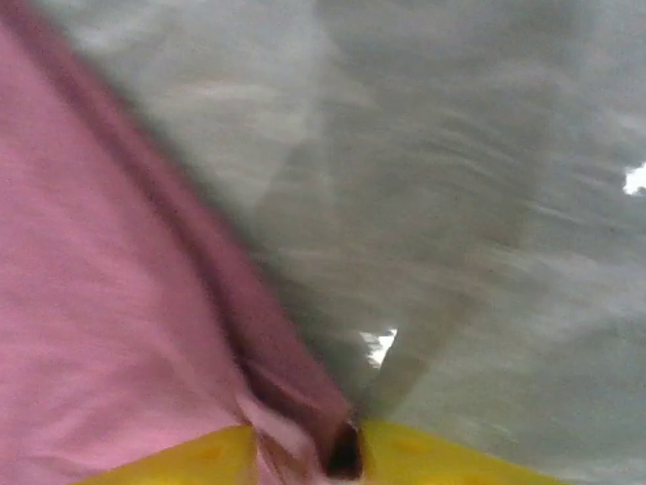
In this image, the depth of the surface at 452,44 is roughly 6 centimeters.
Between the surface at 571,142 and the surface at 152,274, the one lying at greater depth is the surface at 152,274.
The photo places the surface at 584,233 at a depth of 7 centimeters.
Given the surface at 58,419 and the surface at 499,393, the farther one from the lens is the surface at 58,419.
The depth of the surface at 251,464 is 9 centimeters.
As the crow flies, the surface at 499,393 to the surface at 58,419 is 9 centimeters.
